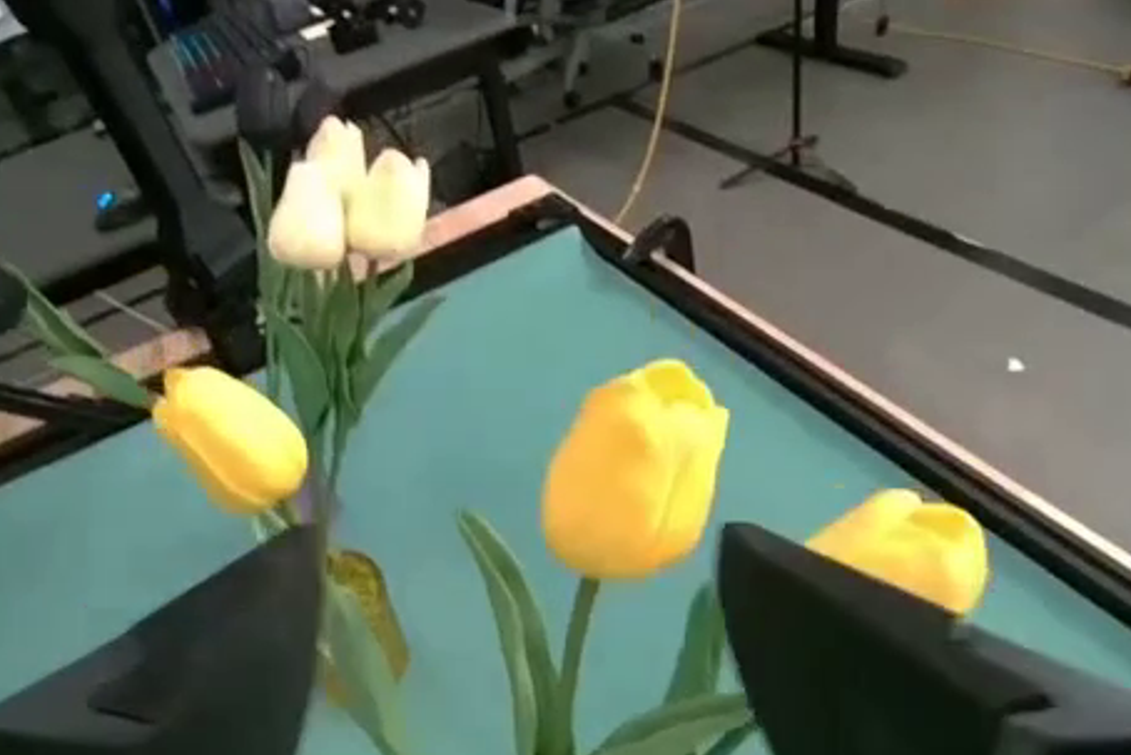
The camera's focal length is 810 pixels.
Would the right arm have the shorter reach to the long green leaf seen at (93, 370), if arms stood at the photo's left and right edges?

no

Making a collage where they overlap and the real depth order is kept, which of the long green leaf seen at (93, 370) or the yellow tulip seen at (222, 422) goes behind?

the long green leaf

